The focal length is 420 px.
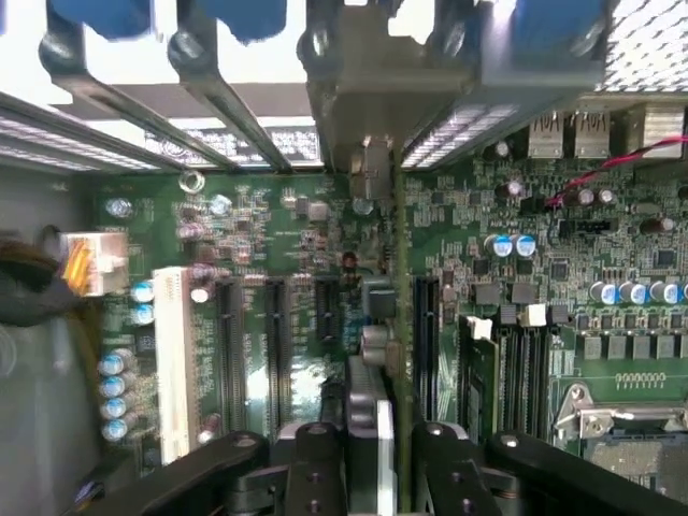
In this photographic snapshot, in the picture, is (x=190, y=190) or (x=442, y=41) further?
(x=190, y=190)

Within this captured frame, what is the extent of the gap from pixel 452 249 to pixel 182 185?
114 millimetres

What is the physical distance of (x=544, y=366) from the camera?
0.18 metres

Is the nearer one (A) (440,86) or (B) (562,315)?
(A) (440,86)

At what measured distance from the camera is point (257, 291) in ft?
0.58

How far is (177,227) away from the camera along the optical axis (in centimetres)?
17.3

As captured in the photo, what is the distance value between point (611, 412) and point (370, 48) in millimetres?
185

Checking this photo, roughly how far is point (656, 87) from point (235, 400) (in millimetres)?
189

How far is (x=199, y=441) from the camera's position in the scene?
17.4 centimetres

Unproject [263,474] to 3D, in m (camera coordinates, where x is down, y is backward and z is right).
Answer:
(0.047, -0.093, -0.018)

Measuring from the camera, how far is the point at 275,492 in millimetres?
94

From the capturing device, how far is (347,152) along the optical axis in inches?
5.20

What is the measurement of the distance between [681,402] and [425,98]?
0.19 meters

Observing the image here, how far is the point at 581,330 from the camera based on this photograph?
0.587 feet

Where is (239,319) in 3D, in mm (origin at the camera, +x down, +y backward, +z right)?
(23, -175, -43)

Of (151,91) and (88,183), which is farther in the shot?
(88,183)

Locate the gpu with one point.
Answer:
(378, 323)

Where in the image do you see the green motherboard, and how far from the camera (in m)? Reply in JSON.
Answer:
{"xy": [278, 247], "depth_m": 0.175}

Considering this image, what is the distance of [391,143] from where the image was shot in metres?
0.12
